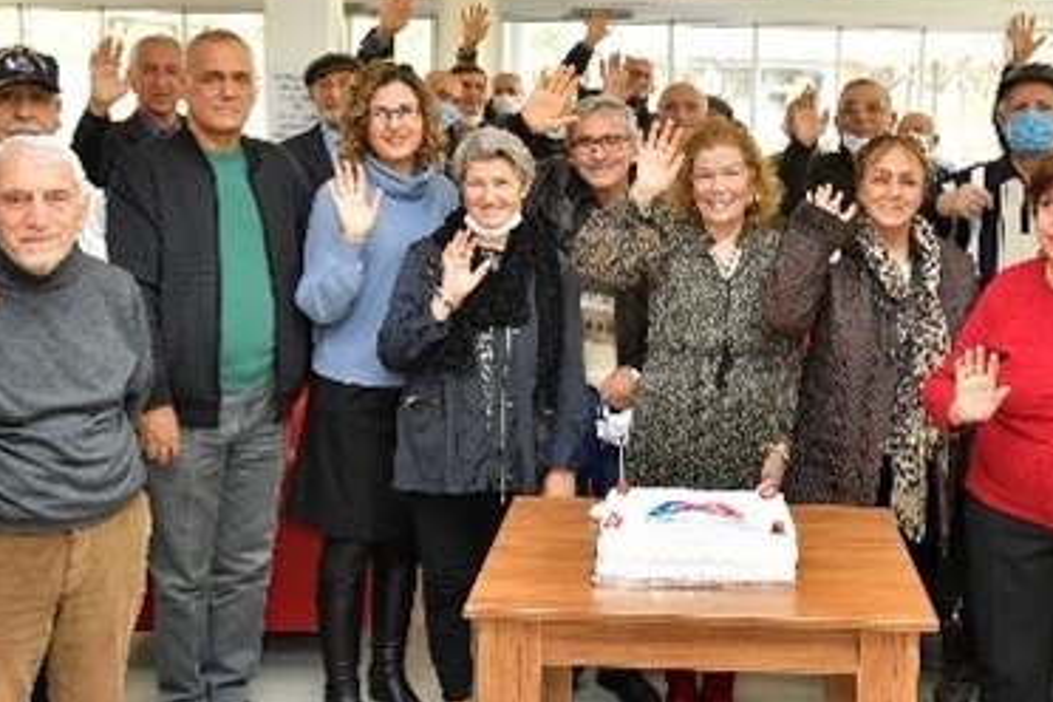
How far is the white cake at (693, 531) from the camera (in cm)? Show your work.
Opposite edges: (596, 536), (797, 536)
Physical size ~ 35.2 cm
Apparent size = 797 - 596 = 201 px
Focal length ~ 1420 px
Depth = focal length * physical size / apparent size = 1420 * 35.2 / 201 = 248.7 cm
